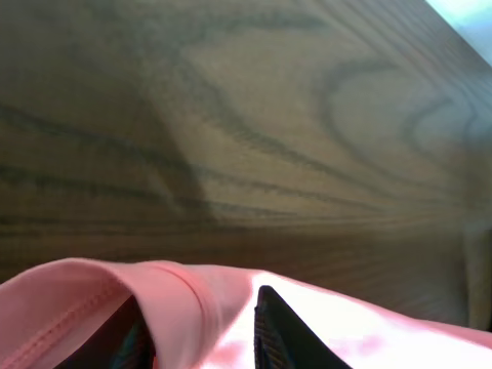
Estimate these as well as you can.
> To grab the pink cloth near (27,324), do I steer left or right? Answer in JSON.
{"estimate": "left"}
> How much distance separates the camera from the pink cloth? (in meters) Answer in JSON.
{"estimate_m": 0.083}
